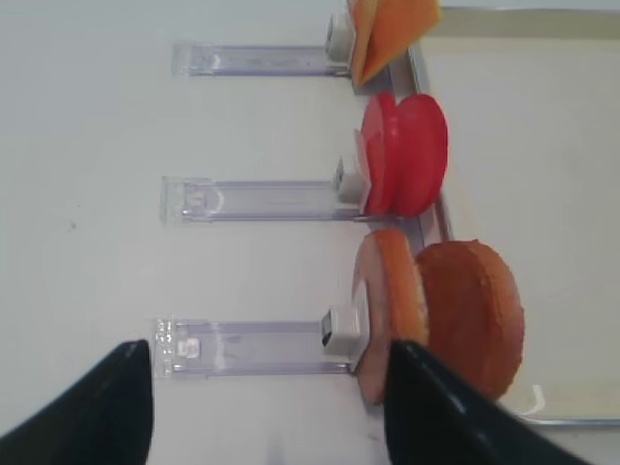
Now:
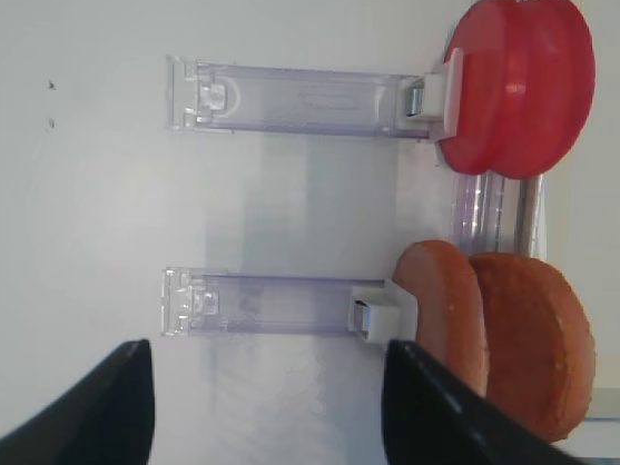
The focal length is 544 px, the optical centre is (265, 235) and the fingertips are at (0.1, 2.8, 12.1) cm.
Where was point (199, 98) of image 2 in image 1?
[186, 201]
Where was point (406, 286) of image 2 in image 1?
[358, 278]
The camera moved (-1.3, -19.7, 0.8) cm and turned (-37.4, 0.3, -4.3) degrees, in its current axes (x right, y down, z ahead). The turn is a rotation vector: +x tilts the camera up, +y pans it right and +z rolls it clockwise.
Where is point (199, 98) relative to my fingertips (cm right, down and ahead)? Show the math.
Same point in image 1: (186, 201)
Lens distortion: small
Corrected for the turn = (186, 201) rotated by (37.4, -0.3, 4.3) degrees = (177, -247)
Shift in y = -247 - 98 = -345 px
Pixels from centre = -247 - 235 = -482 px
Depth = (focal length × move down - pixels from centre × move ahead) / shift = (544 × (-19.7) - (-482) × 0.8) / (-345) = (-10716.8 - (-385.6)) / (-345) = -10331.2 / (-345) = 29.9 cm
Right of the camera = (x - centre x) × depth / focal length = (199 - 265) × 29.9 / 544 = -3.6 cm
Down from the camera = (y - centre y) × depth / focal length = (98 - 235) × 29.9 / 544 = -7.5 cm
Offset = (right, down, depth) - fingertips = (-3.6, -7.5, 29.9) - (0.1, 2.8, 12.1) = (-3.7, -10.3, 17.8) cm
If I closed now, would that point be between the fingertips? no
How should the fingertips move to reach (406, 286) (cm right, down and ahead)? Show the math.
Same point in image 1: (358, 278)
Lens distortion: small
Corrected for the turn = (358, 278) rotated by (37.4, -0.3, 4.3) degrees = (383, -107)
Shift in y = -107 - 286 = -393 px
Pixels from centre = -107 - 235 = -342 px
Depth = (focal length × move down - pixels from centre × move ahead) / shift = (544 × (-19.7) - (-342) × 0.8) / (-393) = (-10716.8 - (-273.6)) / (-393) = -10443.2 / (-393) = 26.6 cm
Right of the camera = (x - centre x) × depth / focal length = (406 - 265) × 26.6 / 544 = 6.9 cm
Down from the camera = (y - centre y) × depth / focal length = (286 - 235) × 26.6 / 544 = 2.5 cm
Offset = (right, down, depth) - fingertips = (6.9, 2.5, 26.6) - (0.1, 2.8, 12.1) = (6.8, -0.3, 14.5) cm
If I closed now, would that point be between the fingertips? no
